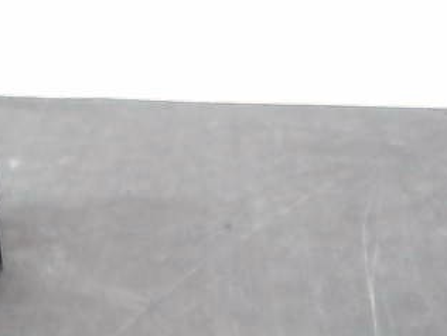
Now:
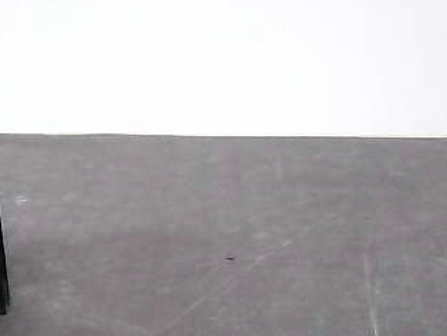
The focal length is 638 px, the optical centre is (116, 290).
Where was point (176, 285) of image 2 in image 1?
[171, 252]
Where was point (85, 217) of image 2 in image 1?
[80, 182]
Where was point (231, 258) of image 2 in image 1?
[228, 226]
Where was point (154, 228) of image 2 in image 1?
[150, 194]
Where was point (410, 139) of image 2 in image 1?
[412, 108]
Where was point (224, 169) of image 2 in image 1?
[222, 135]
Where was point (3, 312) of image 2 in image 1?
out of view
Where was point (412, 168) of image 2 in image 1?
[413, 137]
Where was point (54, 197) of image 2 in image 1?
[48, 161]
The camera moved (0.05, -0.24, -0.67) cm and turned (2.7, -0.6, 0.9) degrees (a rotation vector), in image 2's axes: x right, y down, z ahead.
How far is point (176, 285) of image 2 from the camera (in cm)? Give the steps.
Match in image 1: (171, 252)
Lens distortion: small
With the camera's turn undone = (171, 252) rotated by (-2.7, 0.6, -0.9) degrees = (177, 281)
Disparity in y = 281 - 285 = -4 px, too small to triangulate
Depth by eye: about 42.9 cm
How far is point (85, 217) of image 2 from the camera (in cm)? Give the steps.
Match in image 1: (80, 182)
Lens distortion: small
With the camera's turn undone = (80, 182) rotated by (-2.7, 0.6, -0.9) degrees = (85, 213)
Disparity in y = 213 - 217 = -4 px, too small to triangulate
Depth by eye: about 52.6 cm
